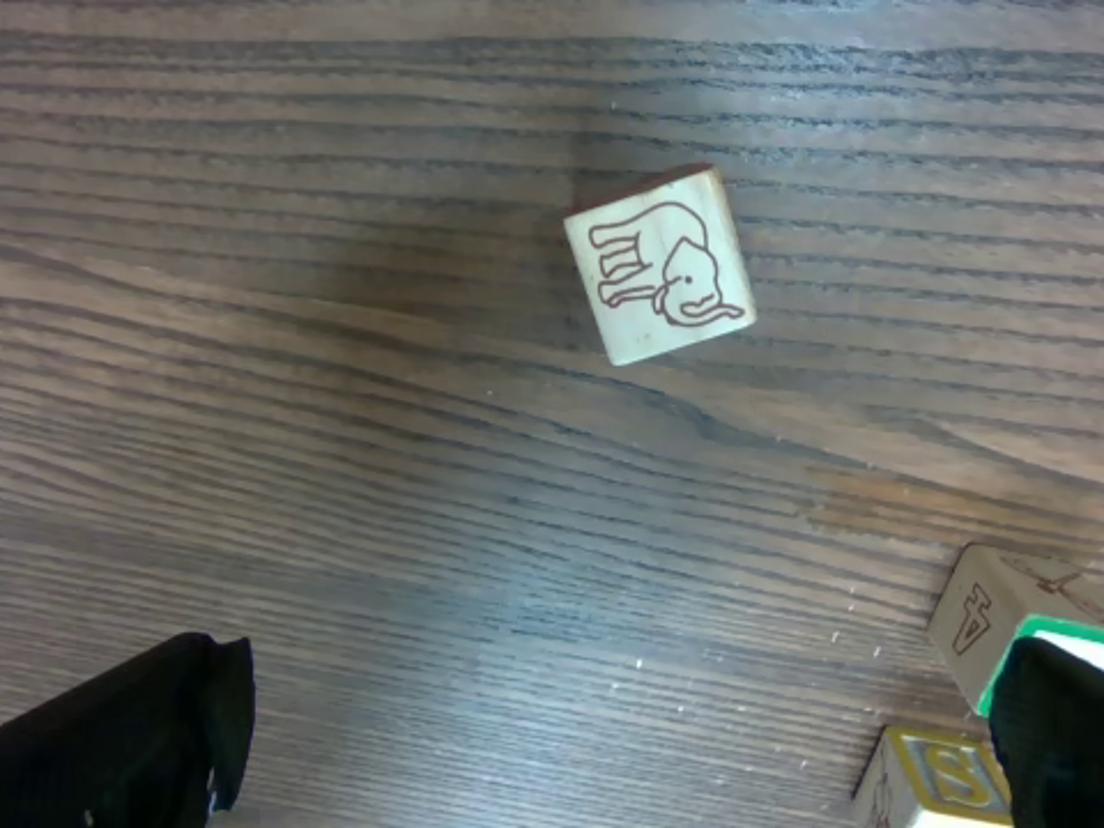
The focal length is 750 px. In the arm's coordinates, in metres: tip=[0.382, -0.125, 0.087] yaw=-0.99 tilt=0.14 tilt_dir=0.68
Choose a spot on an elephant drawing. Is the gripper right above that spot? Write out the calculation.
Elephant drawing: pixel (665, 274)
Going straight down, the gripper lands at: (596, 433)
Gap right in the picture ≈ 0.013 m
Gap up in the picture ≈ 0.043 m
Picture right, in the arm's axes = (cos(yaw), sin(yaw)) = (cos(-0.99), sin(-0.99)) = (0.549, -0.836)
Picture up, in the arm's axes = (-sin(yaw), cos(yaw)) = (0.836, 0.549)
Move = gap right * picture right + gap up * picture up = 0.013 * (0.549, -0.836) + 0.043 * (0.836, 0.549) = (0.043, 0.013) m
Goal = tip + move = (0.382, -0.125) + (0.043, 0.013) = (0.425, -0.112) m
Distance to move = sqrt(0.043^2 + 0.013^2) = 0.045 m
Lined up (within 0.02 m)? 0.045 >= 0.02, so no
